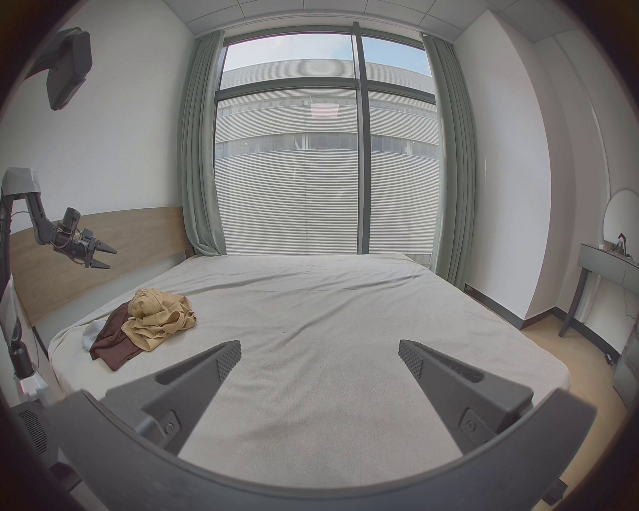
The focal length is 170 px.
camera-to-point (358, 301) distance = 0.72 metres
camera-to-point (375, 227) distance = 1.47 metres
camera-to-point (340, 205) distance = 1.53 metres
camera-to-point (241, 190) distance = 1.47 metres
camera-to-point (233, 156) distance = 1.38 metres
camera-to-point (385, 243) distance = 1.50 metres
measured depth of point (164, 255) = 1.07 metres
